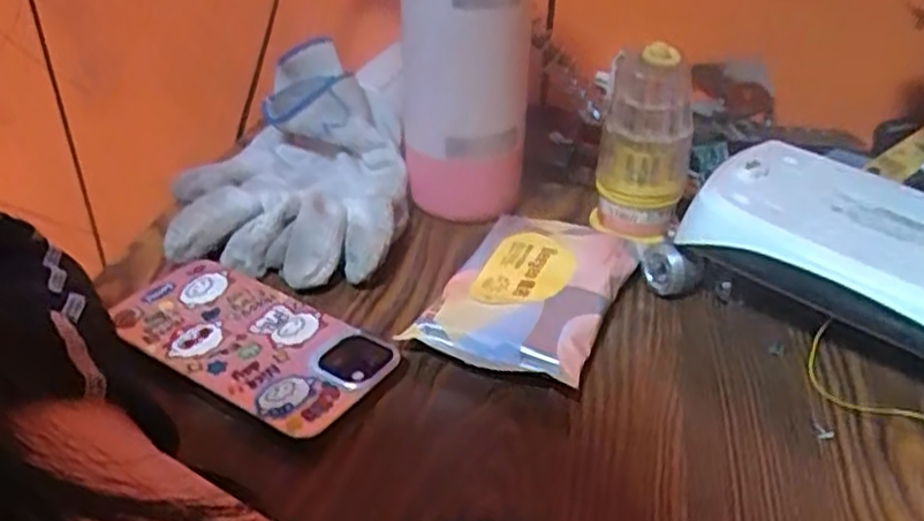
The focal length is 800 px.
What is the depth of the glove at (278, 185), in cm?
50.4
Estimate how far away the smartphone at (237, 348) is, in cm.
39.8
